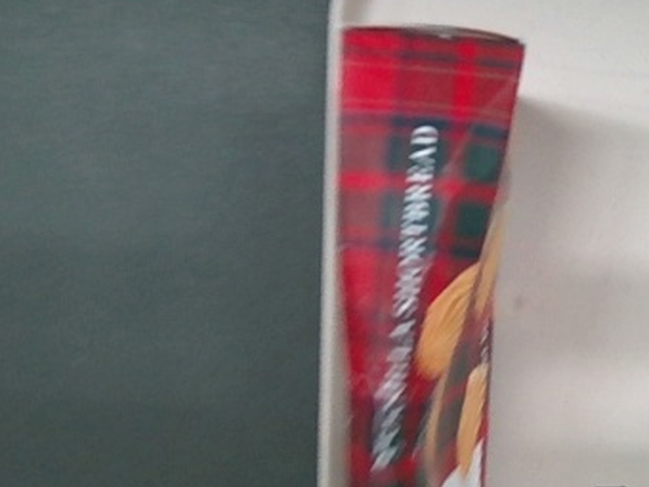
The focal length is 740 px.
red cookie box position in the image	(424, 367)
